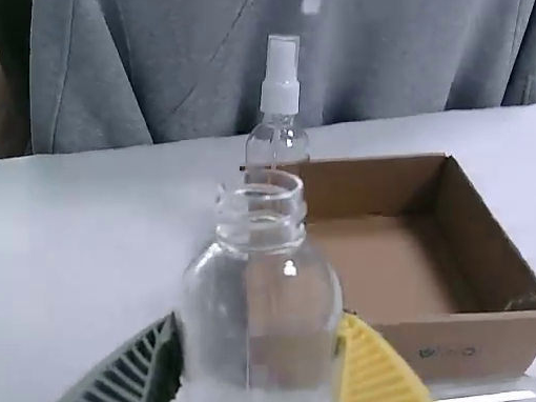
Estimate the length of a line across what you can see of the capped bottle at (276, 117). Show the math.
True size ~ 8.6 cm
Opposite edges: (276, 35), (276, 165)
Size in pixels = 165 - 35 = 130 px
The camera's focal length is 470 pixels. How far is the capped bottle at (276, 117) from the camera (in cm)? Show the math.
Distance = focal length * true size / size in pixels = 470 * 8.6 / 130 = 31.1 cm
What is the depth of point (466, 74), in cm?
58.0
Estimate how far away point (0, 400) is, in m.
0.311
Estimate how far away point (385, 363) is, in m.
0.104
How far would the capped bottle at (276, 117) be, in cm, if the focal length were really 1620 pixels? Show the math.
Distance = focal length * true size / size in pixels = 1620 * 8.6 / 130 = 107.2 cm
